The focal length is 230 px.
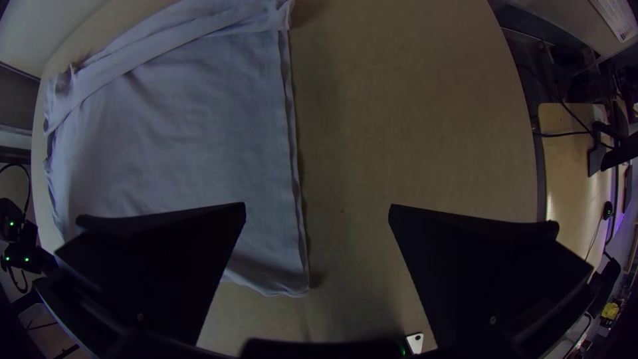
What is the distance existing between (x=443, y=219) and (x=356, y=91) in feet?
0.591

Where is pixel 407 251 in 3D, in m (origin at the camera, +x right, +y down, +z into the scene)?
(0.039, 0.043, 0.087)

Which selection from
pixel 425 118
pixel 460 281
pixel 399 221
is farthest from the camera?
pixel 425 118

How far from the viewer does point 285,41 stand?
231 millimetres

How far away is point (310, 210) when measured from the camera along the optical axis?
218mm

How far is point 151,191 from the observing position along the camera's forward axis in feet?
0.722

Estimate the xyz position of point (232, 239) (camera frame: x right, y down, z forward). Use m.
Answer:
(-0.038, 0.038, 0.090)

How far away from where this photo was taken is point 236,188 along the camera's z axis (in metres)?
0.220

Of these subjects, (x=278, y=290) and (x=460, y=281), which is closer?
(x=460, y=281)

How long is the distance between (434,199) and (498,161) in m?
0.105

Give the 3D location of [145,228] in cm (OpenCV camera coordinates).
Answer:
(-4.5, 2.0, 4.5)

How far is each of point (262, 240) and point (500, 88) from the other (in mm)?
344

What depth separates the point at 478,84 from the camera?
0.732 feet

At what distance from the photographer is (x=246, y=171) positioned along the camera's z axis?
22.1 cm

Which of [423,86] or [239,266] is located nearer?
[239,266]

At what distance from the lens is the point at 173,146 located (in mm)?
224

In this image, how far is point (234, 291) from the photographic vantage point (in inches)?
8.33

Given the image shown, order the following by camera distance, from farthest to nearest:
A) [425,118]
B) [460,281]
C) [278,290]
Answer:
[425,118]
[278,290]
[460,281]

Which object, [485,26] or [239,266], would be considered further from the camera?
[485,26]

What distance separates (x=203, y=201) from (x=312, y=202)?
0.118m

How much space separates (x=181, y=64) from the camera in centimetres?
23.1

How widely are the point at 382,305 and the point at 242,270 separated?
159 millimetres

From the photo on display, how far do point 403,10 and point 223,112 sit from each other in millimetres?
247
